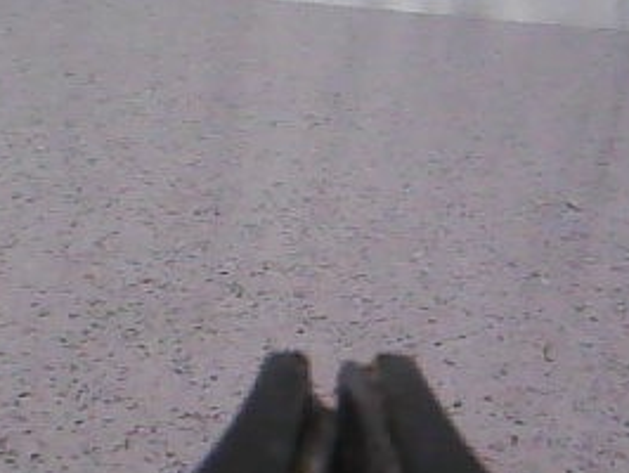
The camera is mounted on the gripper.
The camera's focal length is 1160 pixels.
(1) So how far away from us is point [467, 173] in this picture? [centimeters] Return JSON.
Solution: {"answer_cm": 47.8}
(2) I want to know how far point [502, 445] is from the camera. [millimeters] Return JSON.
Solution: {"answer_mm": 298}
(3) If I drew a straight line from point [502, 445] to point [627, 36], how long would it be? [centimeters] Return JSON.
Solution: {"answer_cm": 50.5}
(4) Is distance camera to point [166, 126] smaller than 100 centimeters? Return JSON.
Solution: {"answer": true}
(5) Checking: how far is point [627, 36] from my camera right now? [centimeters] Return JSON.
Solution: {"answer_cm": 74.2}
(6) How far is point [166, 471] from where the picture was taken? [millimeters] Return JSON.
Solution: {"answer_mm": 277}
